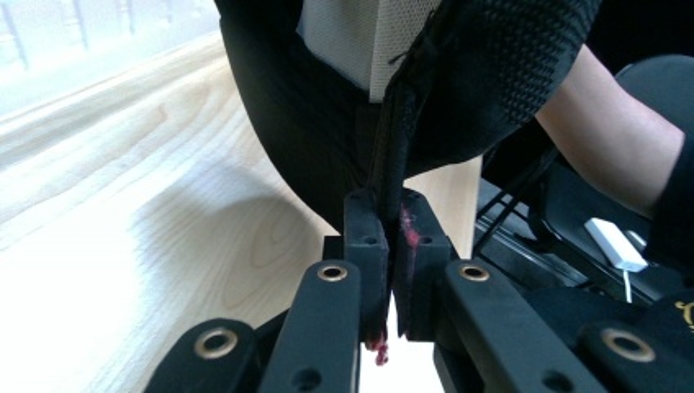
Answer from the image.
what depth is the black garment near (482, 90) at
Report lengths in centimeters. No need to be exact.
The depth is 8 centimeters.
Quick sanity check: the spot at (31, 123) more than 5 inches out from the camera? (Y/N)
Y
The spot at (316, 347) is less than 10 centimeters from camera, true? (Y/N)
Y
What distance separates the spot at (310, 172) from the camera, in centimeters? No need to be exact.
I'd say 18 centimeters.
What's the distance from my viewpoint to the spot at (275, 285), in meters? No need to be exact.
The camera is 0.21 meters from the spot at (275, 285).
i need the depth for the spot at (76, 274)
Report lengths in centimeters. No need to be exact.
17 centimeters from the camera.
